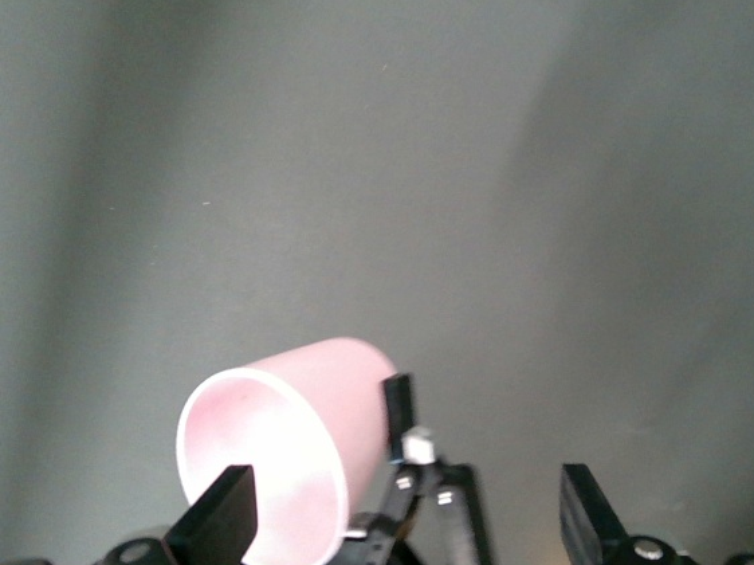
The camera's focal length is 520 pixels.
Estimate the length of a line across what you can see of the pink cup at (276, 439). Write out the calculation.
Actual size ≈ 8.1 cm
Edges: (188, 398), (368, 482)
Size in the image = √((368 − 188)² + (482 − 398)²) = 199 px
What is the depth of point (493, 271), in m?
0.602
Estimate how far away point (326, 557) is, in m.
0.199
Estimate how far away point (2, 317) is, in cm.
62.9
